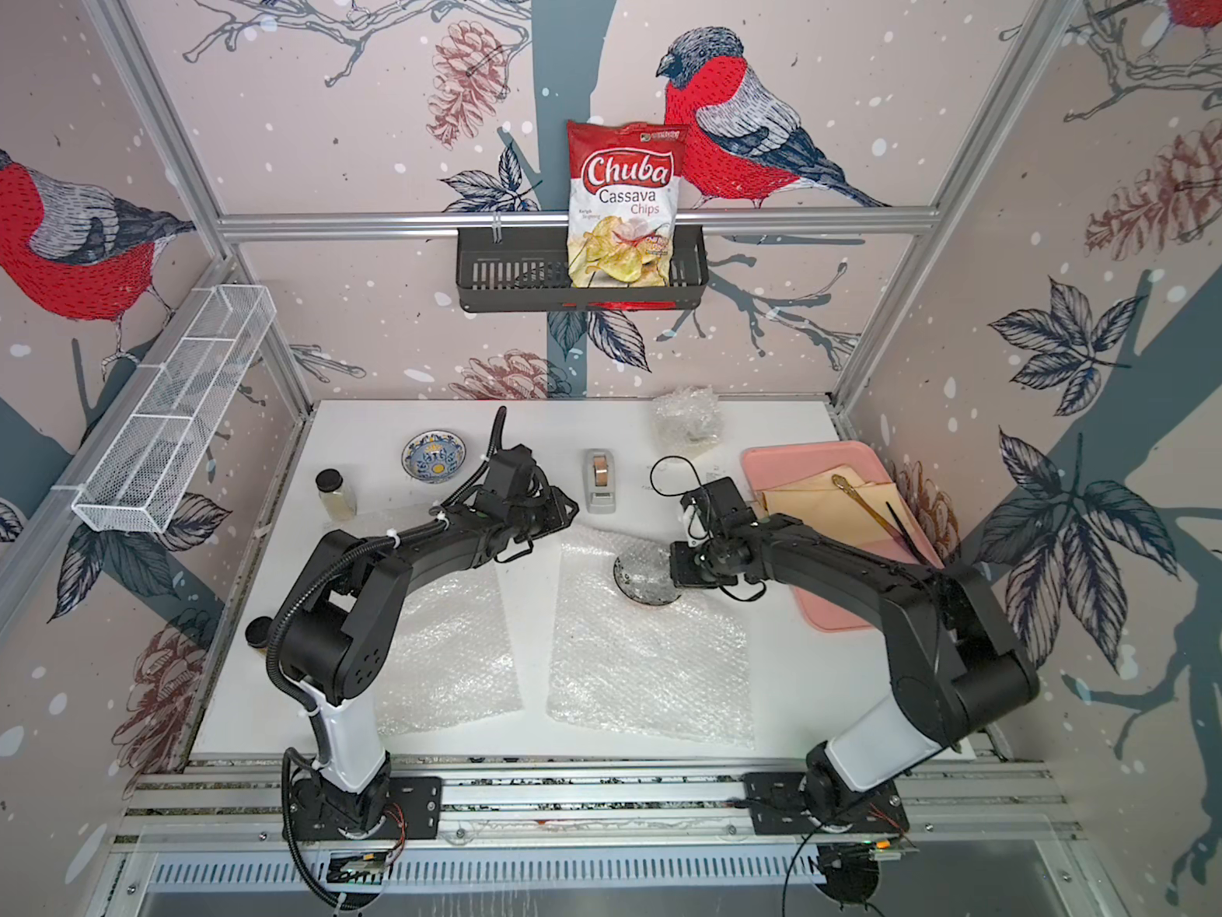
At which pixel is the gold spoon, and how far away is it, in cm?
(837, 479), 108.4 cm
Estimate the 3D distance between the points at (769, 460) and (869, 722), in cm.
60.9
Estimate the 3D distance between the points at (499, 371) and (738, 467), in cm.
53.5
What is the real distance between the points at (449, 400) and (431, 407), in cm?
4.5
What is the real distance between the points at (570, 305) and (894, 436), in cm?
70.3
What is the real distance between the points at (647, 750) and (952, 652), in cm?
46.4
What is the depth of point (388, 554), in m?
0.539
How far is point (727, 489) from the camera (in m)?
0.762
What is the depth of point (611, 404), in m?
1.264
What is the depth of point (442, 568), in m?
0.617
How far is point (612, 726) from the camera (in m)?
0.812
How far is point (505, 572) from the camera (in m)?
0.969
